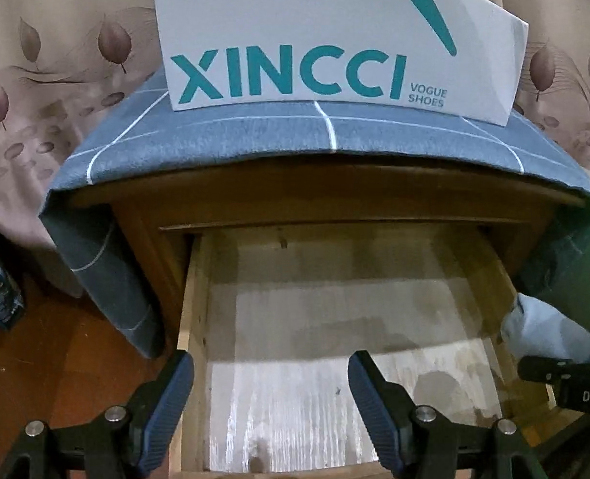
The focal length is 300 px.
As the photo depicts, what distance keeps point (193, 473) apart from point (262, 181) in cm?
20.6

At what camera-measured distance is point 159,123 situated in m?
0.171

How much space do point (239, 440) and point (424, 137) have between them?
280mm

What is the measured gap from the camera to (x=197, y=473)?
153mm

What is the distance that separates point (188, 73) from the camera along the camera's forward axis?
0.169m

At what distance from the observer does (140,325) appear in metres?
0.297

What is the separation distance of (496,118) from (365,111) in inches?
5.54

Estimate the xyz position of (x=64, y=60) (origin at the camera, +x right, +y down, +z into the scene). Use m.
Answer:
(-0.359, -0.311, 0.307)

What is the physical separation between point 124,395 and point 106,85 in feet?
1.920

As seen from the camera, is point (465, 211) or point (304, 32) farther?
point (465, 211)

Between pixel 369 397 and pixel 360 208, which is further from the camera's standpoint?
pixel 360 208

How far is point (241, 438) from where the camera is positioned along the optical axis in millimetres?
226

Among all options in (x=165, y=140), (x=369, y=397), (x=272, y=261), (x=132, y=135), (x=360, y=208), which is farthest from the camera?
(x=272, y=261)

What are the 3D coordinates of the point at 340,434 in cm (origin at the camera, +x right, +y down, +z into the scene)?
(4.6, 18.0, 23.3)

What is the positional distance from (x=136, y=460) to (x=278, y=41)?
0.218m

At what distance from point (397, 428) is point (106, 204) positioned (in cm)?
24.4

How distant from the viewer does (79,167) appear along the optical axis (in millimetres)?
130

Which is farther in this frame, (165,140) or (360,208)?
(360,208)

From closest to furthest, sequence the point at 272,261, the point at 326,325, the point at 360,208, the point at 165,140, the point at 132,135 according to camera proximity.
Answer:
the point at 165,140 → the point at 132,135 → the point at 360,208 → the point at 326,325 → the point at 272,261

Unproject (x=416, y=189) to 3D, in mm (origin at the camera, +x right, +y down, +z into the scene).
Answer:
(91, -39, 209)

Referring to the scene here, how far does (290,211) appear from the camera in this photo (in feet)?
0.721

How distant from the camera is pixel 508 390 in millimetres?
247

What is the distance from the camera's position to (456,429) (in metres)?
0.061
